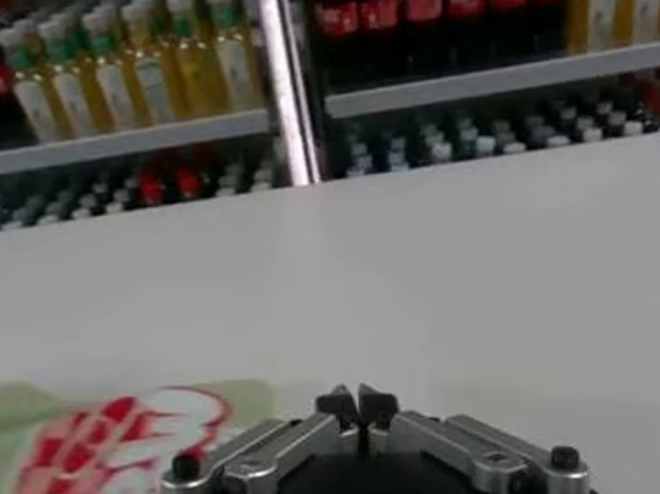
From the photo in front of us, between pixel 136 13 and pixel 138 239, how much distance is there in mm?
434

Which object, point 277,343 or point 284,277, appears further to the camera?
point 284,277

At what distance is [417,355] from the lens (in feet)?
1.084

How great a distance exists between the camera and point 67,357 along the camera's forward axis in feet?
1.338

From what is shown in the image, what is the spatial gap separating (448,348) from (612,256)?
13.2 centimetres

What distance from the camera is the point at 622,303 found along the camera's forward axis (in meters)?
0.327

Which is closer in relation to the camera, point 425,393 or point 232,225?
point 425,393

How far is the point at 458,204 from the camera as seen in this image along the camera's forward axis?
1.525ft

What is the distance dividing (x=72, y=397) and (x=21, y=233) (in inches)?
12.17

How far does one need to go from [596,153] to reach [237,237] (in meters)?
0.316

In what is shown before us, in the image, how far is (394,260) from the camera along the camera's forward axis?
42.0 cm

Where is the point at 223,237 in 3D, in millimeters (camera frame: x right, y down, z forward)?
(-93, -8, 507)

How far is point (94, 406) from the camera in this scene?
345 mm

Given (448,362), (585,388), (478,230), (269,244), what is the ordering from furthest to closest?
(269,244)
(478,230)
(448,362)
(585,388)

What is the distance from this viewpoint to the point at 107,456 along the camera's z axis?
1.004 feet

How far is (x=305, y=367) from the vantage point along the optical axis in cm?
34.3

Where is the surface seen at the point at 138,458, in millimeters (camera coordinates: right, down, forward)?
(-102, 113, 300)

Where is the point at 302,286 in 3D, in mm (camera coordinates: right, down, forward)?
(-20, 29, 417)

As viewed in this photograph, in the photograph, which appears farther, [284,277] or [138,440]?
[284,277]

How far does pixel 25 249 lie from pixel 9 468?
0.314 metres

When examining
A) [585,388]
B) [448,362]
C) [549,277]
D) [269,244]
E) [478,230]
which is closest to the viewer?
[585,388]

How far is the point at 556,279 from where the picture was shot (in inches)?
14.15

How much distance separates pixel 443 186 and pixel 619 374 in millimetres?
247
